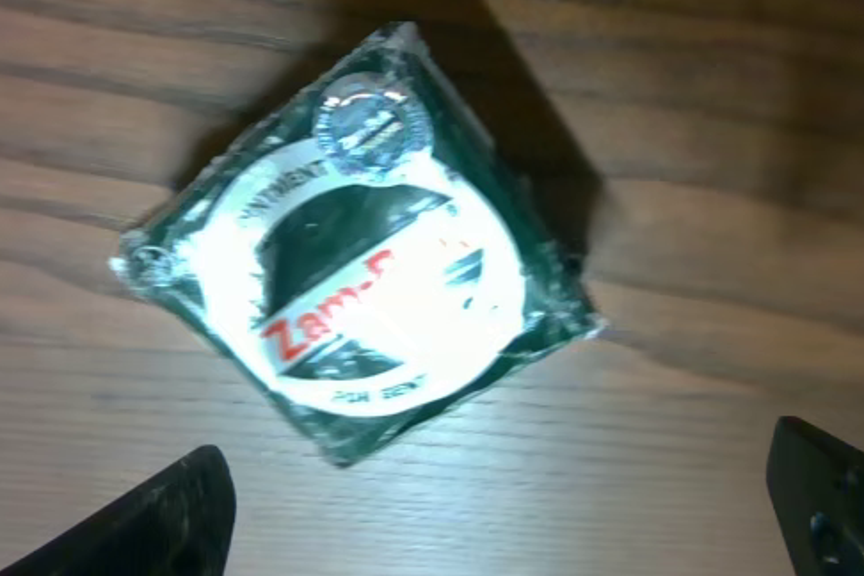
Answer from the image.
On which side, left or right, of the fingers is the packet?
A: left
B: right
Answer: A: left
